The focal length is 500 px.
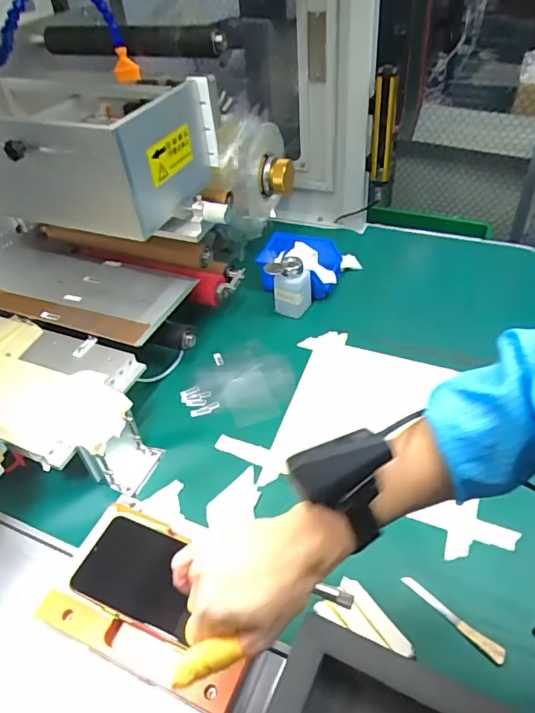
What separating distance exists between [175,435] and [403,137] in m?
0.97

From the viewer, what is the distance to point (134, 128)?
1.769ft

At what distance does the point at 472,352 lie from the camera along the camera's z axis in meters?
0.83

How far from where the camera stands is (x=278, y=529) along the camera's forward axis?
1.149ft

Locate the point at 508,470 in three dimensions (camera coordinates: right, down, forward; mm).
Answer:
(161, 76, 332)

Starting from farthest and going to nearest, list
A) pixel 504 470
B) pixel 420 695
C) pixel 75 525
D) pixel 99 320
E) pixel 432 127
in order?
pixel 432 127, pixel 99 320, pixel 75 525, pixel 504 470, pixel 420 695

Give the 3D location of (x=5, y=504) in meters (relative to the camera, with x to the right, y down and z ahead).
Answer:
(-0.310, 0.175, 0.586)

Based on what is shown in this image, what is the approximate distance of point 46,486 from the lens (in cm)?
62.2

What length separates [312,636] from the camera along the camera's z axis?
1.023ft

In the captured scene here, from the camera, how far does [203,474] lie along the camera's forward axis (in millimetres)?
656

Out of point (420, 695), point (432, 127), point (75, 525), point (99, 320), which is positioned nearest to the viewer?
point (420, 695)

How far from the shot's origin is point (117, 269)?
77.4cm

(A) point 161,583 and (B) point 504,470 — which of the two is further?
(A) point 161,583

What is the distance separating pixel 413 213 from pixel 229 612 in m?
1.16

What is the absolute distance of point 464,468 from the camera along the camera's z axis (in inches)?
13.25

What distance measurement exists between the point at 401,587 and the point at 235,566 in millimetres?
281

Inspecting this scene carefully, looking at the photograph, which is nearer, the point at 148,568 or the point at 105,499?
the point at 105,499

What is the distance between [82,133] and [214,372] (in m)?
0.38

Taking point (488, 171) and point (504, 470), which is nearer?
point (504, 470)

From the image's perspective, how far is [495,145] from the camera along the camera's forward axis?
1107 millimetres

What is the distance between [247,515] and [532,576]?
1.057 ft

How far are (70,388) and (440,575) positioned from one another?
0.49 metres

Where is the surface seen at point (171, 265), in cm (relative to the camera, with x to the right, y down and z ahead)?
(-15.4, -14.6, 80.1)
